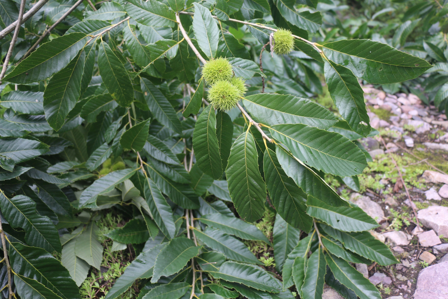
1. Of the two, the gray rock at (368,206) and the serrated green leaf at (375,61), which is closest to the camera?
That would be the serrated green leaf.
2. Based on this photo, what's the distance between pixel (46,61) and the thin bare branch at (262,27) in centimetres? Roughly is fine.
Approximately 32 cm.
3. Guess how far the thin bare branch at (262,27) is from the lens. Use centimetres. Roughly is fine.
Estimated at 49 cm.
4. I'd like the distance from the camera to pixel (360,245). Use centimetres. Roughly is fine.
It's about 58 cm away.
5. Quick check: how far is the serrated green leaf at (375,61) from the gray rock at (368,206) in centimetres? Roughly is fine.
Roughly 39 cm.
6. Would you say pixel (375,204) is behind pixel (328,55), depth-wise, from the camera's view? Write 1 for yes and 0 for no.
1
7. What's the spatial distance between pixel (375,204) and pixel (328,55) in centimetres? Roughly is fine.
42 cm or so.
